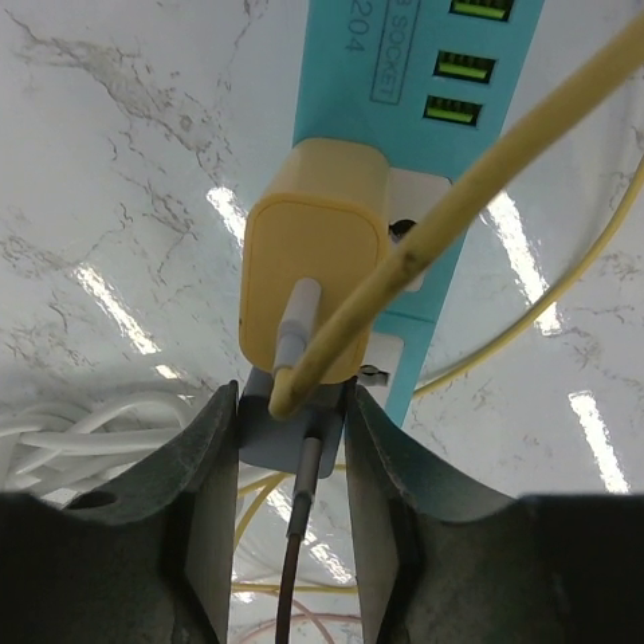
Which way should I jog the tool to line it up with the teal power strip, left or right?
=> right
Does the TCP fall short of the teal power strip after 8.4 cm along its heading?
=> no
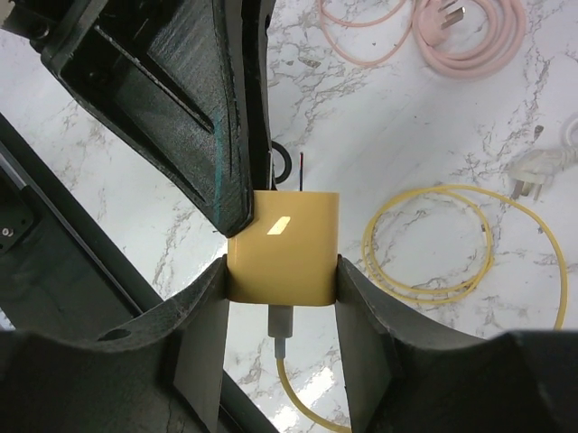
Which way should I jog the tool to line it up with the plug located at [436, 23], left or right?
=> right
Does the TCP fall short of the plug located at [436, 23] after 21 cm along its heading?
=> yes
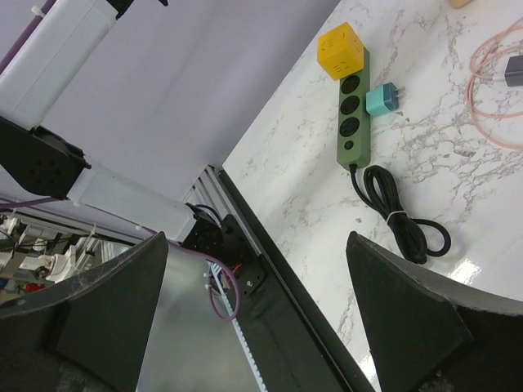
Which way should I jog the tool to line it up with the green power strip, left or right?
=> right
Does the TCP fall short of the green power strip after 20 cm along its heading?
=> yes
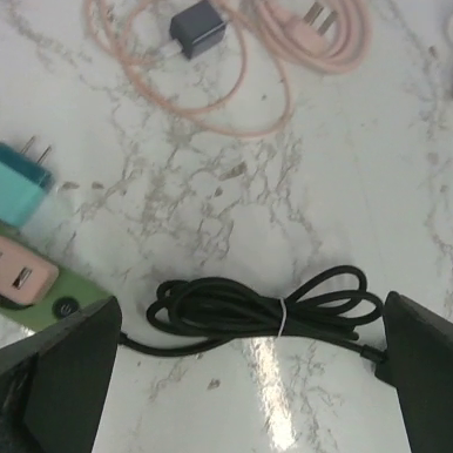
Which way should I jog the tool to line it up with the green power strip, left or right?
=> left
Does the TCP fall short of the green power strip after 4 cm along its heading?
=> yes
